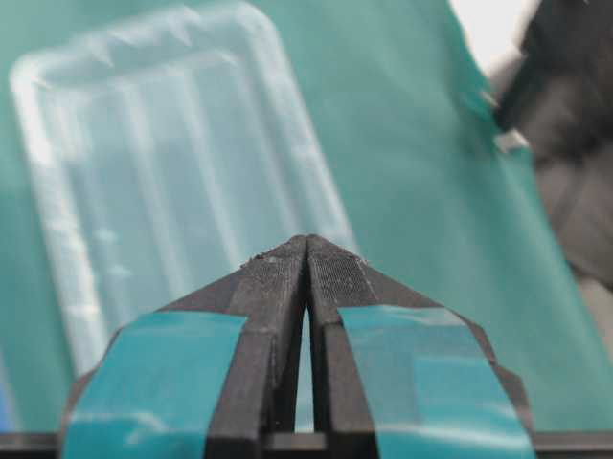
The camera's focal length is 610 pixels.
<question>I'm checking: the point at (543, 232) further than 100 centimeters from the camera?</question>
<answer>no</answer>
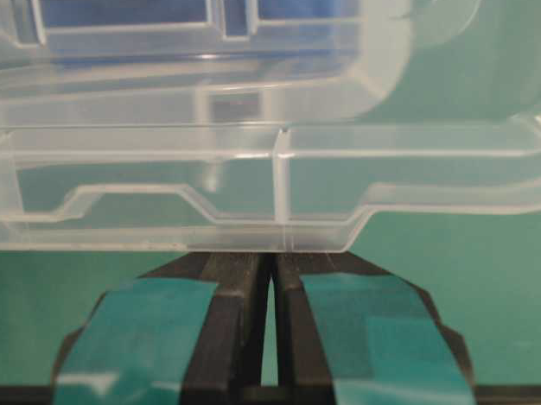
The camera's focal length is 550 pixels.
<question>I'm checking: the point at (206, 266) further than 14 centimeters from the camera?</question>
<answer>no</answer>
